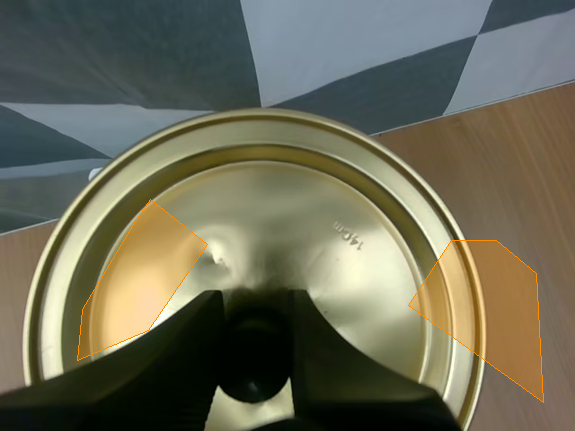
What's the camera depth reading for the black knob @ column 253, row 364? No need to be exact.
11 cm.

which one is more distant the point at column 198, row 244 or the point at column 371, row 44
The point at column 371, row 44.

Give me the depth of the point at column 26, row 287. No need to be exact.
28 cm.

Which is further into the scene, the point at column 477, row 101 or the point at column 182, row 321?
The point at column 477, row 101.

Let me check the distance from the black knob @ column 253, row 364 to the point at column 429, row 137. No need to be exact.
26 cm.

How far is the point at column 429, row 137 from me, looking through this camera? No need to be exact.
30 cm.

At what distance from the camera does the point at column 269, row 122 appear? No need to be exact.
15 cm.

